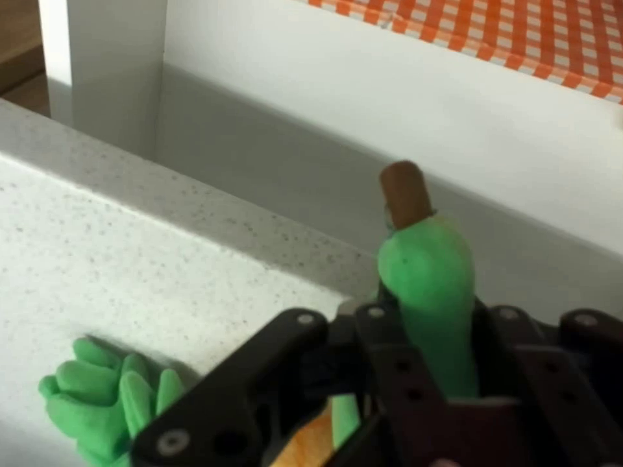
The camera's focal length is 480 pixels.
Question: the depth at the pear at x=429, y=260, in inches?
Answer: 5.5 inches

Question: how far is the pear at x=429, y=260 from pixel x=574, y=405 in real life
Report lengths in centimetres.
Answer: 6.1 centimetres

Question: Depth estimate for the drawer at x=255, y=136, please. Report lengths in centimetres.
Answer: 33.0 centimetres

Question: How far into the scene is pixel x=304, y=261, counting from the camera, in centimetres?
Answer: 18.5 centimetres

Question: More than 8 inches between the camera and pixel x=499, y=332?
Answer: No

